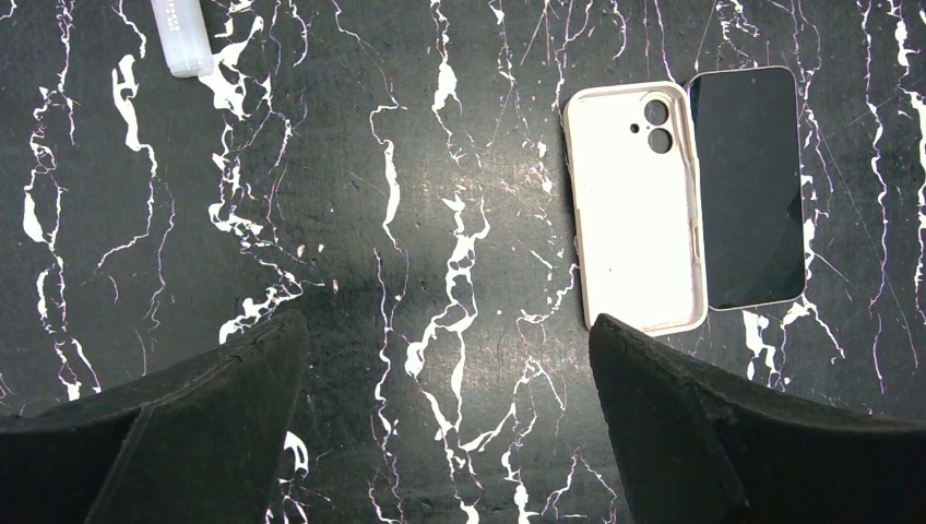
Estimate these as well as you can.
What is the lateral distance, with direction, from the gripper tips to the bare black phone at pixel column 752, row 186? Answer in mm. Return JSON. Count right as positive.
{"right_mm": 185}
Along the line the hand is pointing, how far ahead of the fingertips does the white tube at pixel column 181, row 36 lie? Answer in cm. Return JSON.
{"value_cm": 17}
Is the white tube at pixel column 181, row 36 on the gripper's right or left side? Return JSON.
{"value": "left"}
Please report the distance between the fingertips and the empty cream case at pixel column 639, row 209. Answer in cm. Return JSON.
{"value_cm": 19}
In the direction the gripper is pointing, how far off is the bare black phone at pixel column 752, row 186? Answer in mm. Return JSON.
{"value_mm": 139}
